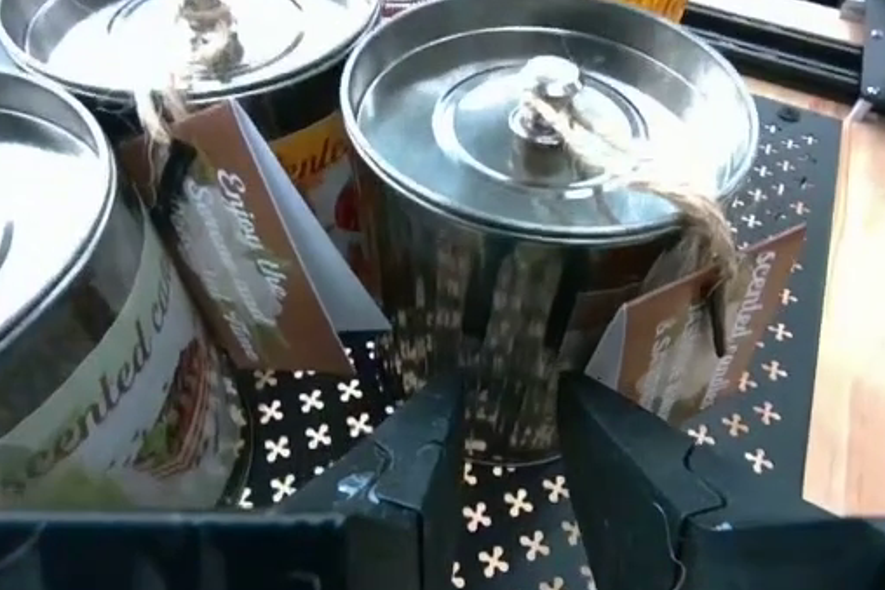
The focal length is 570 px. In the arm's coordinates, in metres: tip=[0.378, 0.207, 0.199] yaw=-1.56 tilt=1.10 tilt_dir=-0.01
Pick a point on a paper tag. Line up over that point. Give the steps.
Paper tag: pixel (694, 329)
Spot straight below the gripper: (514, 407)
Error right in the image ≈ 0.028 m
Error up in the image ≈ 0.001 m
Image right, in the arm's axes = (cos(yaw), sin(yaw)) = (cos(-1.56), sin(-1.56)) = (0.011, -1.000)
Image up, in the arm's axes = (-sin(yaw), cos(yaw)) = (1.000, 0.011)
Move = error right × image right + error up × image up = 0.028 × (0.011, -1.000) + 0.001 × (1.000, 0.011) = (0.001, -0.028) m
Goal = tip + move = (0.378, 0.207) + (0.001, -0.028) = (0.379, 0.179) m
Distance to move = √(0.001² + (-0.028)²) = 0.028 m
Lined up before moving (within 0.02 m)? 0.028 ≥ 0.02, so no
